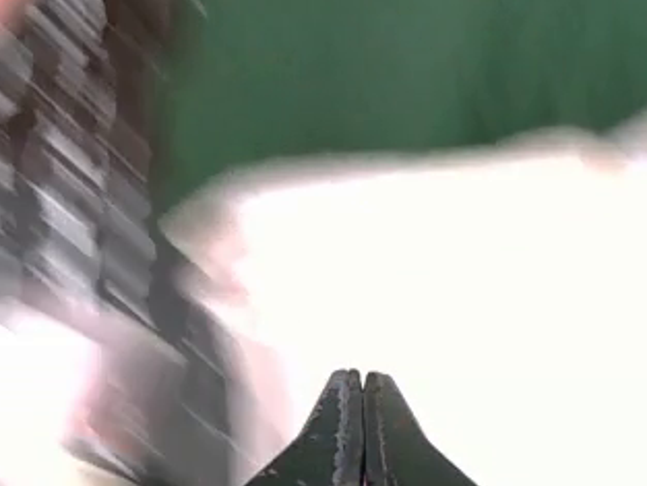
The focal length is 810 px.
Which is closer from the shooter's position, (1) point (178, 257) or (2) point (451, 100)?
(2) point (451, 100)

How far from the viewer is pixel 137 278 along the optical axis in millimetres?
383

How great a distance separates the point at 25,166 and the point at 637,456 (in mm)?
313

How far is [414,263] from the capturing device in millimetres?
312

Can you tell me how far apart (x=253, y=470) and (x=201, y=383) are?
0.045 m

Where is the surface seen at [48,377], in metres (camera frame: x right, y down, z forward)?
(-0.134, 0.066, 0.400)

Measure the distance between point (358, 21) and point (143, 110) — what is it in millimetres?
119

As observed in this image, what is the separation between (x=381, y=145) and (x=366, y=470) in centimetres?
23.2

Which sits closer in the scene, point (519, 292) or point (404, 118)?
point (519, 292)

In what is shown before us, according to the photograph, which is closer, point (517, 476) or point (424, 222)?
point (517, 476)

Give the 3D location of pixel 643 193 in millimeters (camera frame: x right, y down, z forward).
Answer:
(111, -17, 274)

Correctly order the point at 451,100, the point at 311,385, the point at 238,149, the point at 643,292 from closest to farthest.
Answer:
the point at 643,292 → the point at 451,100 → the point at 311,385 → the point at 238,149

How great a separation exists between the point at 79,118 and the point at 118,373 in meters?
0.124

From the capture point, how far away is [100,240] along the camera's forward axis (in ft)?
1.286

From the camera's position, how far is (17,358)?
408mm

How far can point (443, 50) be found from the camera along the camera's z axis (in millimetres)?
307

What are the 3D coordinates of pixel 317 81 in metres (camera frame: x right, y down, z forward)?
(-0.002, -0.064, 0.331)

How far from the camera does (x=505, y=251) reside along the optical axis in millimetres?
295

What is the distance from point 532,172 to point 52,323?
24.3 centimetres

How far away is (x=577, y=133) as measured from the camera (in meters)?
0.288

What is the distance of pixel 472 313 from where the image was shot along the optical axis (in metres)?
0.300

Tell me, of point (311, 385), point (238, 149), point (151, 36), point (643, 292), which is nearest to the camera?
point (643, 292)

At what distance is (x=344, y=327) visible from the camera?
12.81 inches
